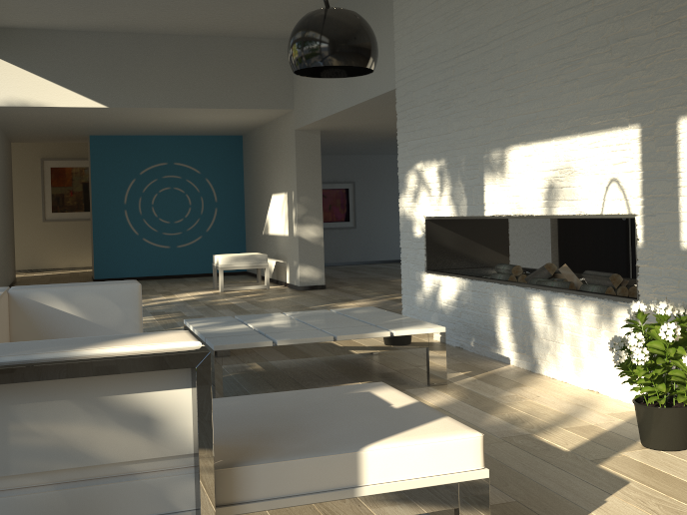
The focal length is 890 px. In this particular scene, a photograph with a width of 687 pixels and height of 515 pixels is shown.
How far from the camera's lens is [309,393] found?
2777mm

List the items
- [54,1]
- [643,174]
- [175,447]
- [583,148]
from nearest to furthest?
1. [175,447]
2. [643,174]
3. [583,148]
4. [54,1]

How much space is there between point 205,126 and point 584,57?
876 centimetres

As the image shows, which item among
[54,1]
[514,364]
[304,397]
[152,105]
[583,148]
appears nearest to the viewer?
[304,397]

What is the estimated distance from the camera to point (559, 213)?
4.59 m

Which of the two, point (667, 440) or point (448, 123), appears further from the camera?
point (448, 123)

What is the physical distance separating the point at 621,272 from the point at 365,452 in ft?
24.5

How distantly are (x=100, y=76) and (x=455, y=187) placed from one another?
5650mm

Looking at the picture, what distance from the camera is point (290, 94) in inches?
420

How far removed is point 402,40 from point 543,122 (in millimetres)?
2260

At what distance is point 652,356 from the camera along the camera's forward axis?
3468 mm

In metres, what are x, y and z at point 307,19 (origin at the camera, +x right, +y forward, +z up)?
(-0.11, 2.66, 0.72)

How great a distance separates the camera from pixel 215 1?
8.71m

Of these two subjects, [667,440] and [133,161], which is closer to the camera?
[667,440]

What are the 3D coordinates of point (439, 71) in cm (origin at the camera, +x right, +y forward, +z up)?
(67, 604, 129)

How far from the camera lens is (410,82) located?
6.56 m

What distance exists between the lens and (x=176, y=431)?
1.99 metres

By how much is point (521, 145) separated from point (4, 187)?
9.44 metres

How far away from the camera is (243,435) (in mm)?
2288

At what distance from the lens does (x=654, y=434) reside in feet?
10.8

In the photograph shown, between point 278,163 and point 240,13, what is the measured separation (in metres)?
2.75

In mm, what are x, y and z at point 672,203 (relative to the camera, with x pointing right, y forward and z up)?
(1403, 3699, 231)

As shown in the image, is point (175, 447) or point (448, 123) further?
point (448, 123)
